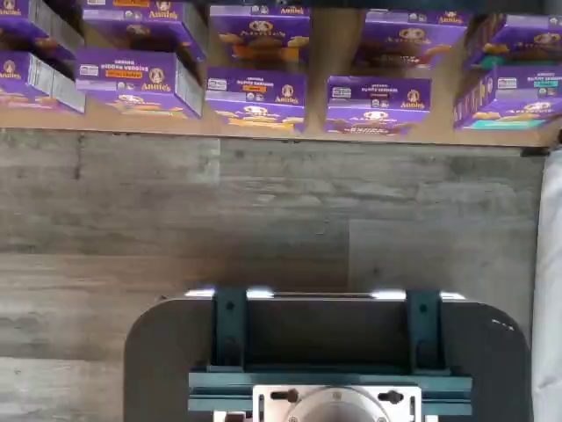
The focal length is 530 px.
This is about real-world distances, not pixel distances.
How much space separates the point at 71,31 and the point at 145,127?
0.635 feet

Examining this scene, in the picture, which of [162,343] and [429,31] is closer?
[162,343]

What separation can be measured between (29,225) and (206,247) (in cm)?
34.8

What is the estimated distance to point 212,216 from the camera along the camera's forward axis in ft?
3.356

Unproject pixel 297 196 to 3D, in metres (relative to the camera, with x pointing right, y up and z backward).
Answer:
(0.017, 0.046, -1.017)

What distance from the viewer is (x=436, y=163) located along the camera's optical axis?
1.008 meters

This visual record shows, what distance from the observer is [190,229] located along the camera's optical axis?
102.5 cm

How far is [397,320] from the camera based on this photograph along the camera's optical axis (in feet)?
2.209

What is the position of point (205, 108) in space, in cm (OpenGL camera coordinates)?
(-14.8, 19.8, -93.9)

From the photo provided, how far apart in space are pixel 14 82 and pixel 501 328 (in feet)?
2.413

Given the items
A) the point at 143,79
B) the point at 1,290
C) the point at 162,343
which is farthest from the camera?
the point at 1,290

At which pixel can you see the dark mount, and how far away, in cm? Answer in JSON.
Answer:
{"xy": [329, 356], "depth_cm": 67.2}

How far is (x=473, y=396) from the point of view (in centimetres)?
66.2

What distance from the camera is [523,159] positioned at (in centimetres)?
100.2

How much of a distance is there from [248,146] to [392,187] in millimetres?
288

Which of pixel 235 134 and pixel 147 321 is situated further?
pixel 235 134

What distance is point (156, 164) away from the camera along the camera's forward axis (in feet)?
3.368

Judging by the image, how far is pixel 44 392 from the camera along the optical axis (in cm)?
103.5
